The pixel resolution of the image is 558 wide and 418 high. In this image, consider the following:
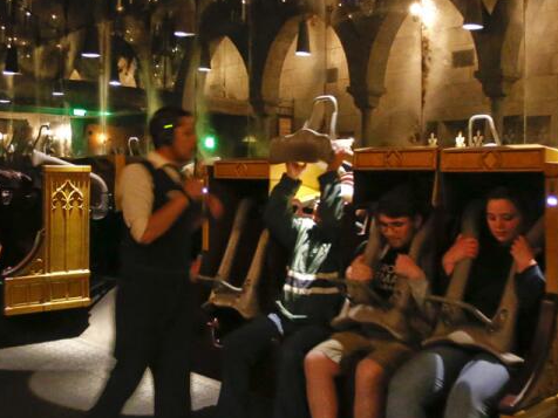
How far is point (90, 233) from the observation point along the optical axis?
7579 mm

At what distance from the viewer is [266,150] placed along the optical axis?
1141 cm

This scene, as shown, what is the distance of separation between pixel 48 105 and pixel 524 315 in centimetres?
1717

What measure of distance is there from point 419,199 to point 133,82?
34.1ft

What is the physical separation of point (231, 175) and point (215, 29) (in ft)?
24.5

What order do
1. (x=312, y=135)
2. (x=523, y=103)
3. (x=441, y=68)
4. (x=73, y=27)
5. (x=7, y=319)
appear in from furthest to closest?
(x=73, y=27), (x=441, y=68), (x=523, y=103), (x=7, y=319), (x=312, y=135)

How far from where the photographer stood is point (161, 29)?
495 inches

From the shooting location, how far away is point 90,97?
16.5 meters

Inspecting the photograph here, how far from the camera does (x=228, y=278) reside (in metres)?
4.65

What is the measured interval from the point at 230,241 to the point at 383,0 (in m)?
6.52

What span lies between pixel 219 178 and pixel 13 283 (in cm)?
226

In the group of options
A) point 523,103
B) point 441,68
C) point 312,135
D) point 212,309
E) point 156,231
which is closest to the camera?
point 156,231

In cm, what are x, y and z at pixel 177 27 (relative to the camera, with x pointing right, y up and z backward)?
(-170, 302, -1217)

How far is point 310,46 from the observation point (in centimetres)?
1066

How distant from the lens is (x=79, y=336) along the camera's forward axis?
250 inches

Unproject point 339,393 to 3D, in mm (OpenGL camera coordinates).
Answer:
(266, -836, -3352)

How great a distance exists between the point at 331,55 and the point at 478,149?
27.0ft

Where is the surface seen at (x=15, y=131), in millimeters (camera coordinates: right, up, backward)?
(-6120, 1796, -16712)

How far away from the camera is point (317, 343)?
3509 mm

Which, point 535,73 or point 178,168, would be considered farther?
point 535,73

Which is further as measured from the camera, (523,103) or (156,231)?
(523,103)

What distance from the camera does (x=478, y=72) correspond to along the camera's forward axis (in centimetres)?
1008

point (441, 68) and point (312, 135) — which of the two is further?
point (441, 68)
